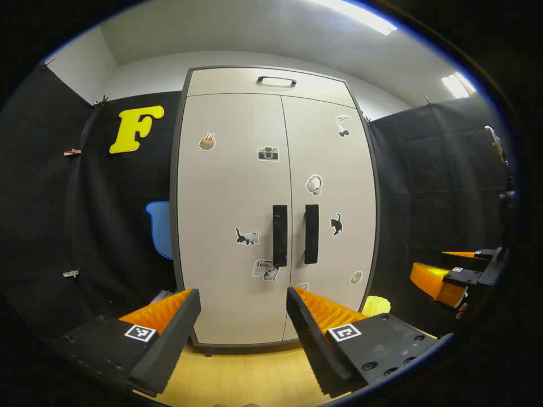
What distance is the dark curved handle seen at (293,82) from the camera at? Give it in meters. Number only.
0.444

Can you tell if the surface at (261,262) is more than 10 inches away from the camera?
Yes

